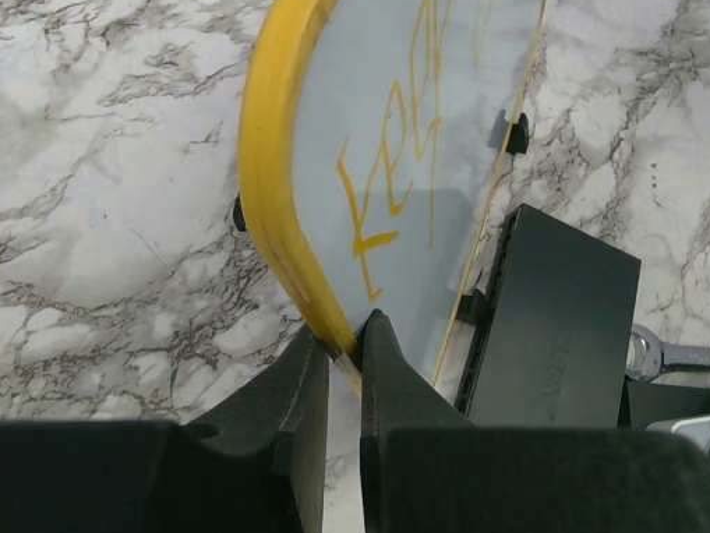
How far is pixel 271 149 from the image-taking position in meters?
0.07

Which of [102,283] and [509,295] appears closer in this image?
[102,283]

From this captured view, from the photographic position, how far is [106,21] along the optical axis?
0.36 meters

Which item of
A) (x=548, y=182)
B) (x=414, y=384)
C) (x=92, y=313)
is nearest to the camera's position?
(x=414, y=384)

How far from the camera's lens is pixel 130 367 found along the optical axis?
0.30 metres

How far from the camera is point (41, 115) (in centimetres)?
32.9

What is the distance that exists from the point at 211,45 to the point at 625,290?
33.1 centimetres

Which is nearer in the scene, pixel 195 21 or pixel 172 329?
pixel 172 329

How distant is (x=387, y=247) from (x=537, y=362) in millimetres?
229

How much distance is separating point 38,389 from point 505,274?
27.5 centimetres

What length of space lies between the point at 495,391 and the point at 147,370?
0.20 m

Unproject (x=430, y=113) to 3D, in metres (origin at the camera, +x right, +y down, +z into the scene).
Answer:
(0.022, -0.044, 0.156)

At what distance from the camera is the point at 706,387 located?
1.184 ft

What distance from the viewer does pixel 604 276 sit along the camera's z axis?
1.211 feet

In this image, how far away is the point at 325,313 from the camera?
0.11 meters

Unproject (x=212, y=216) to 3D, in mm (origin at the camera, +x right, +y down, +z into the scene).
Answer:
(-87, -30, 337)

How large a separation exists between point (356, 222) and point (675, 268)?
0.40 meters

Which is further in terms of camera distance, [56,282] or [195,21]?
[195,21]

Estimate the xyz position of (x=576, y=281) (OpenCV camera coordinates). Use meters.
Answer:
(0.149, 0.010, 0.362)

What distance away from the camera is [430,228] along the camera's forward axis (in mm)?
198

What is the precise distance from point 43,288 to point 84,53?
0.15m

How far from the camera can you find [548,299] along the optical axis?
0.35m

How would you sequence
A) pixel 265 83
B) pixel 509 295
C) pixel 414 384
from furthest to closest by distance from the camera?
pixel 509 295 → pixel 414 384 → pixel 265 83
